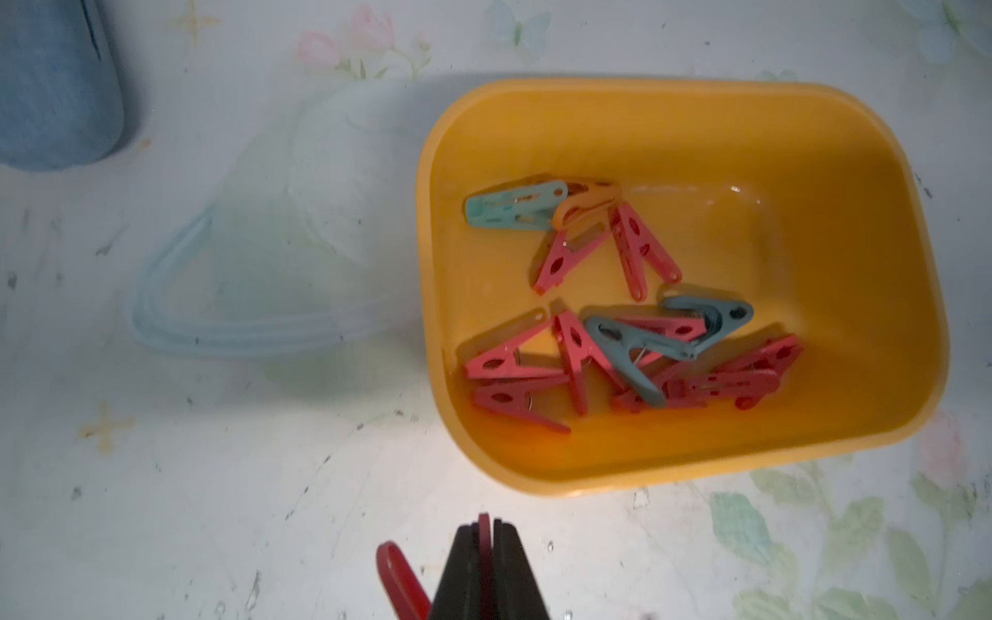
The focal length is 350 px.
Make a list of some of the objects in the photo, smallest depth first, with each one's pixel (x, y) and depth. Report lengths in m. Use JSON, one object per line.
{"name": "teal clothespin", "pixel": [533, 207], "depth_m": 0.195}
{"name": "orange clothespin", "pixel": [585, 198], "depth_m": 0.198}
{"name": "teal clothespin", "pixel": [616, 339], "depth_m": 0.199}
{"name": "teal clothespin", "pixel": [721, 318], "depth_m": 0.208}
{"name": "yellow plastic container", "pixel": [797, 203], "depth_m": 0.219}

